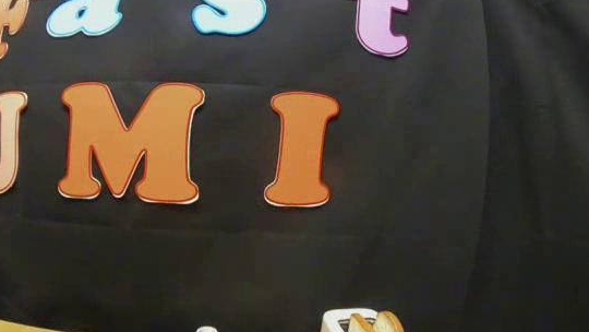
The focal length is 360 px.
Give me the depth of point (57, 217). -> 710 mm
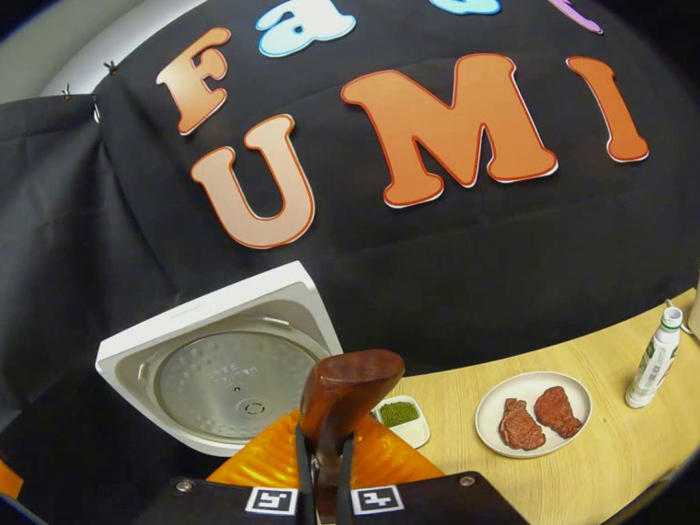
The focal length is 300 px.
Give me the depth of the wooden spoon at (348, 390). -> 71 mm
